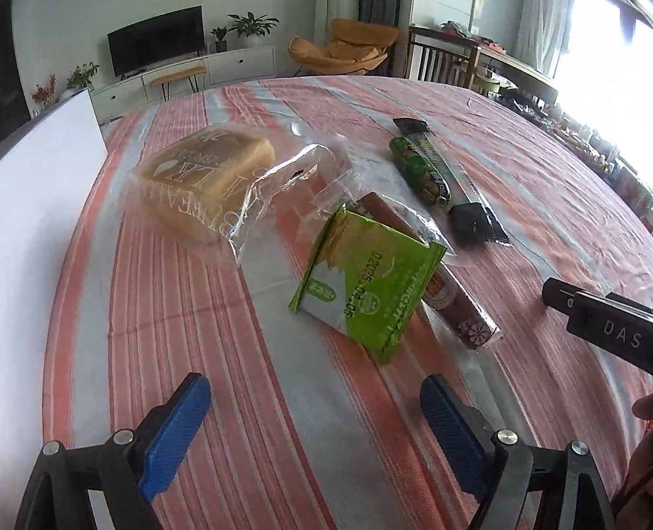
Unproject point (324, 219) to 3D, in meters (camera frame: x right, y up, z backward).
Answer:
(-0.001, 0.023, -0.142)

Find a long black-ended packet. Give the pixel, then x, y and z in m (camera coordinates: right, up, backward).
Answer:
[474,209], at (0.106, 0.042, -0.186)

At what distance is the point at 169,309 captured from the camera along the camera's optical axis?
0.434 ft

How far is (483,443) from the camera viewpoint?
6.2 cm

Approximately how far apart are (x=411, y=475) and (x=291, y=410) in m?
0.057

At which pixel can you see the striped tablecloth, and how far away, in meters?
(262,397), 0.107 meters

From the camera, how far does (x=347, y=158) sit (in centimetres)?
17.1

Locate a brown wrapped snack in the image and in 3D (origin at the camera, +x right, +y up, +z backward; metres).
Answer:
[455, 304], at (0.058, -0.017, -0.120)

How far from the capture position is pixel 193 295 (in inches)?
5.47

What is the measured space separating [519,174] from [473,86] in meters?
1.847

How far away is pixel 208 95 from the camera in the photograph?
40.8 centimetres

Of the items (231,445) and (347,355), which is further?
(347,355)

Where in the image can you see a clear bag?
(211, 182)

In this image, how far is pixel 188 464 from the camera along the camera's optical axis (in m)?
0.084

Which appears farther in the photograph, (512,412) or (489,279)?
(489,279)

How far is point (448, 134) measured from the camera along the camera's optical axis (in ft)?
1.054

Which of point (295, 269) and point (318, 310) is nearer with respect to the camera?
point (318, 310)

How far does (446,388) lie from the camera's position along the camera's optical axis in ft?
0.306

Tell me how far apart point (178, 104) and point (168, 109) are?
0.025 meters

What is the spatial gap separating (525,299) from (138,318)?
22.6 centimetres

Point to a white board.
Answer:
[4,238]

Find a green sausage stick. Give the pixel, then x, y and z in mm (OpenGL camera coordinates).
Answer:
(423, 172), at (70, 69, -196)

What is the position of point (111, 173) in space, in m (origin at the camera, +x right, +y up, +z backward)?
(-0.225, 0.106, -0.235)
